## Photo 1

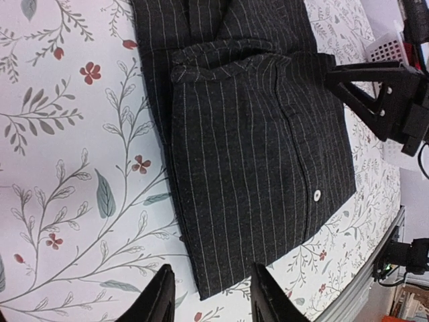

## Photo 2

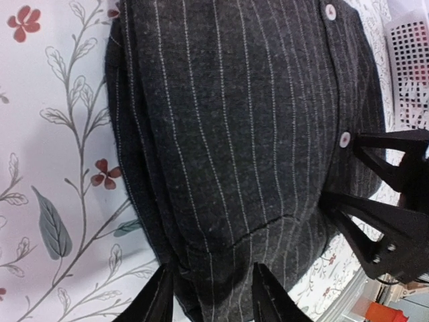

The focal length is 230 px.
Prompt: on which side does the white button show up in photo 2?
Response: Right

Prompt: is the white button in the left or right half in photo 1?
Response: Right

